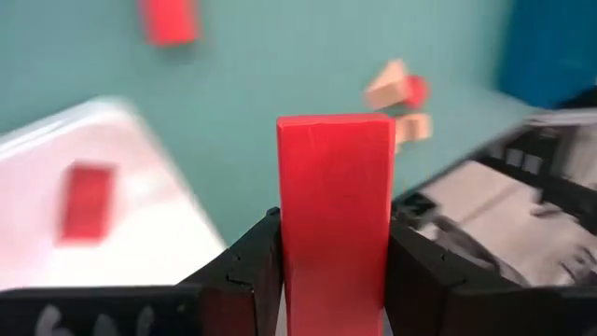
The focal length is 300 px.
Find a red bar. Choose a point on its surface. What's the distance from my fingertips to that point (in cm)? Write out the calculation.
Where the fingertips would meet: at (329, 223), depth ≈ 11.0 cm
Red bar: at (334, 147), depth ≈ 7.4 cm
Forward = object depth - fingertip depth = 7.4 - 11.0 = -3.6 cm
Right of the fingertips ≈ -0.2 cm
Down from the fingertips ≈ -2.5 cm
Distance = √(forward² + right² + down²) = √((-3.6)² + (-0.2)² + (-2.5)²) = 4.4 cm
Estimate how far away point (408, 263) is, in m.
0.07
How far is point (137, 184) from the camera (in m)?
0.26
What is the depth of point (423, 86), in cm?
35.1
